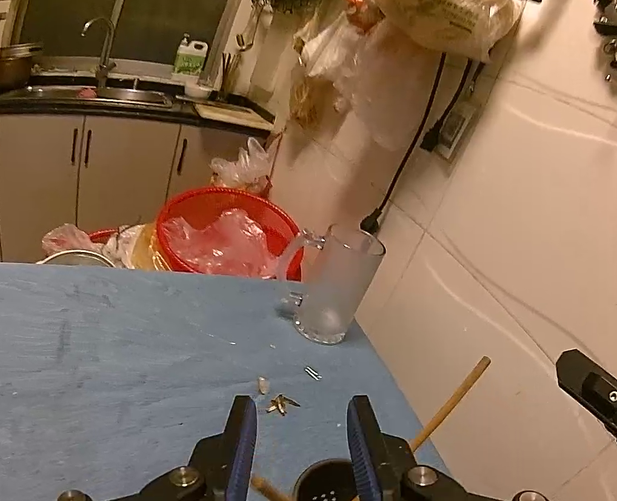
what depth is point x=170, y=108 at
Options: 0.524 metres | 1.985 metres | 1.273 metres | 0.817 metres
1.273 metres
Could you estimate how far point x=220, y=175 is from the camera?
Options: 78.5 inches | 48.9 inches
48.9 inches
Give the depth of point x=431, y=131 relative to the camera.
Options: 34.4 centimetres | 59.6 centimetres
59.6 centimetres
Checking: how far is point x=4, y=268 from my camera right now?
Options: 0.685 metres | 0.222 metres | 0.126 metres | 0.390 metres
0.390 metres
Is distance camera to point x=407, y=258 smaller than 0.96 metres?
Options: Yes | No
Yes
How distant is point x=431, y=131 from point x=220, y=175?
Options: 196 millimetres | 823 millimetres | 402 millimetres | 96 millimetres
823 millimetres
